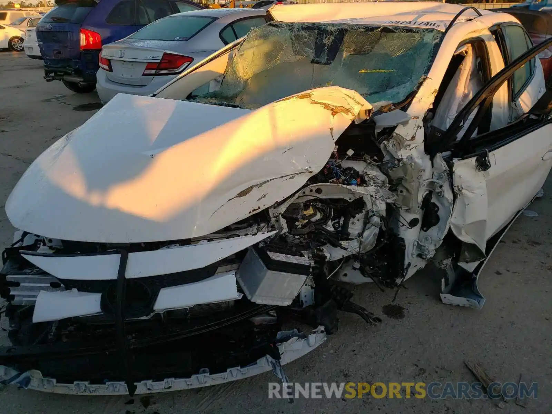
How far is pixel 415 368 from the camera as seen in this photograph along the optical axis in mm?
2406

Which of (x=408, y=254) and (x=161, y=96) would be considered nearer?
(x=408, y=254)

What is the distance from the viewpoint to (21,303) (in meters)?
2.07

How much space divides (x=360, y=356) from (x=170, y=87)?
7.99ft

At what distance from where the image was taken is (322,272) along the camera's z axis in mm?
2441

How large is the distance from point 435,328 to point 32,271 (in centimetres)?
231

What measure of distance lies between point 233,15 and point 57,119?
11.8 feet

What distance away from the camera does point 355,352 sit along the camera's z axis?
252cm

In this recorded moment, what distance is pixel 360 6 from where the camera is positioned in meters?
3.51

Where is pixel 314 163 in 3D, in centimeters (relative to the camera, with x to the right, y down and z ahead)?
(19, -22, 216)

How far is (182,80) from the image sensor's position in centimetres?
343

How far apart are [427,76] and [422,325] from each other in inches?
61.1

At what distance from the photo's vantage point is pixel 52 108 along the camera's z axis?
8102 mm

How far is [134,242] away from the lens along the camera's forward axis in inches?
74.0

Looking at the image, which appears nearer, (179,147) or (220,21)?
(179,147)

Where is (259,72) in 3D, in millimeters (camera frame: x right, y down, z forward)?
(-125, -1048, 3340)

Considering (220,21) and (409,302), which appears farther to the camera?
(220,21)

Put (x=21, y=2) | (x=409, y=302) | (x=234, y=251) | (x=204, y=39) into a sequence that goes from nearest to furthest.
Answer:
(x=234, y=251) < (x=409, y=302) < (x=204, y=39) < (x=21, y=2)

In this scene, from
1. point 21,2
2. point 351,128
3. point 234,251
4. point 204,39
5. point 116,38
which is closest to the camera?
point 234,251

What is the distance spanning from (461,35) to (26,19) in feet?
62.8

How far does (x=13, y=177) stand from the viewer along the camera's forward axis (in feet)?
16.0

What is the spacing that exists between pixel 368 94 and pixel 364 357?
5.47 ft

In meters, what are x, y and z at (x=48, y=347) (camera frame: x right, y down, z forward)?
(-1.04, 0.64, 1.95)
